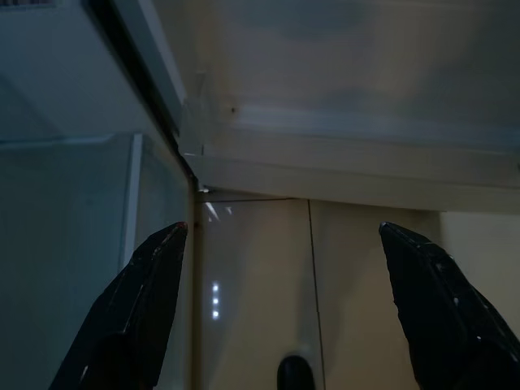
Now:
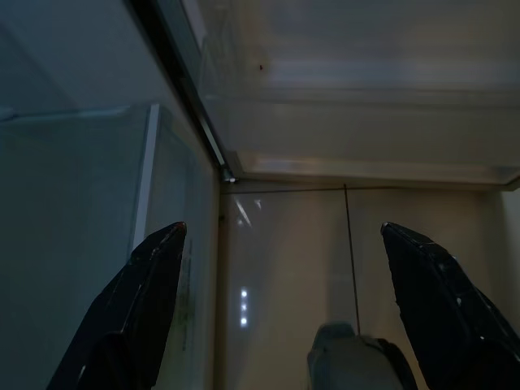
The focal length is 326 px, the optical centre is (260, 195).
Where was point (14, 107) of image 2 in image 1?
[3, 133]
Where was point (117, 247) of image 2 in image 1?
[105, 265]
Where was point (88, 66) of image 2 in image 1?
[78, 104]
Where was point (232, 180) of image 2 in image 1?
[206, 191]
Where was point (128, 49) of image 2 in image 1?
[116, 94]
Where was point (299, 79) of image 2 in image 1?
[266, 122]
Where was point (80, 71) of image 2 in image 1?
[70, 108]
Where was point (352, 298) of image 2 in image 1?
[310, 297]
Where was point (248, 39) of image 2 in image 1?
[222, 89]
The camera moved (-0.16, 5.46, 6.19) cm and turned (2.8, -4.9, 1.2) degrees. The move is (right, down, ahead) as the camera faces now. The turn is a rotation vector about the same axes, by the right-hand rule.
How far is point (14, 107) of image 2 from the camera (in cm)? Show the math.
Match in image 1: (3, 133)
Lens distortion: small
Corrected for the turn = (3, 133) rotated by (-2.8, 4.9, -1.2) degrees = (46, 157)
Shift in y = 157 − 107 = 50 px
Pixels from centre = 157 − 195 = -38 px
Depth = (focal length × move down − pixels from centre × move ahead) ÷ shift = (326 × 5.46 − (-38) × 6.19) ÷ 50 = (1779.96 − (-235.22)) ÷ 50 = 2015.18 ÷ 50 = 40.3 cm
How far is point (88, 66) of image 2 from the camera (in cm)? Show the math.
Match in image 1: (78, 104)
Lens distortion: small
Corrected for the turn = (78, 104) rotated by (-2.8, 4.9, -1.2) degrees = (113, 128)
Shift in y = 128 − 66 = 62 px
Pixels from centre = 128 − 195 = -67 px
Depth = (focal length × move down − pixels from centre × move ahead) ÷ shift = (326 × 5.46 − (-67) × 6.19) ÷ 62 = (1779.96 − (-414.73)) ÷ 62 = 2194.69 ÷ 62 = 35.4 cm
